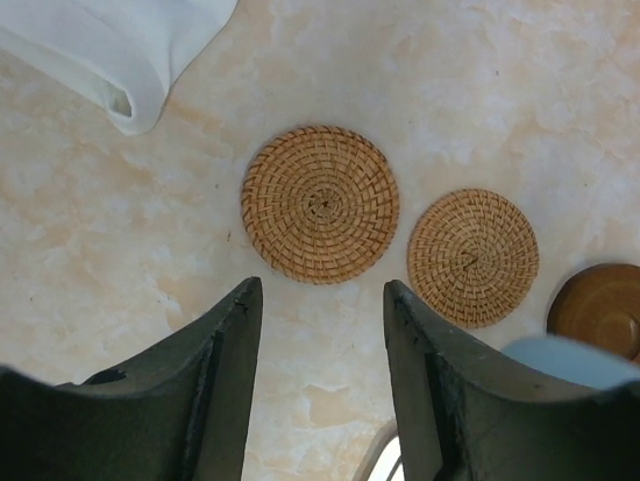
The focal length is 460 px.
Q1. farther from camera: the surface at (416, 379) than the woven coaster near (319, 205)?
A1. no

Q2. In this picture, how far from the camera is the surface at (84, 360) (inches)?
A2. Depth: 11 inches.

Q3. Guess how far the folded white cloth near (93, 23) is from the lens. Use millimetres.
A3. Looks like 266 millimetres.

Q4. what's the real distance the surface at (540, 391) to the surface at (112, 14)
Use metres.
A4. Around 0.31 metres.

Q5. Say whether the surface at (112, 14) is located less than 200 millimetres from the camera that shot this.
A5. no

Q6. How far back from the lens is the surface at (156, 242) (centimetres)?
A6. 30 centimetres.

